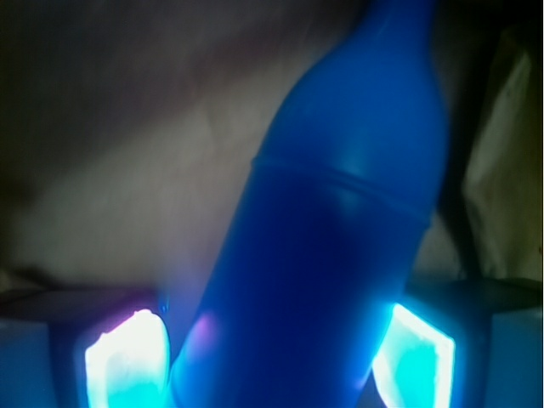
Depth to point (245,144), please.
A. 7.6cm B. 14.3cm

A

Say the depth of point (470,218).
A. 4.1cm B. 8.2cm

B

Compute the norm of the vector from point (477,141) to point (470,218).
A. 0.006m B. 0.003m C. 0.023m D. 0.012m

C

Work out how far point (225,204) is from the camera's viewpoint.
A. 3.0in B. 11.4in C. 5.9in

A

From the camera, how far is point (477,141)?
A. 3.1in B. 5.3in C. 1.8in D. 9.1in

A

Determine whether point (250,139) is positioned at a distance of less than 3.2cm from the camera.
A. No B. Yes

A

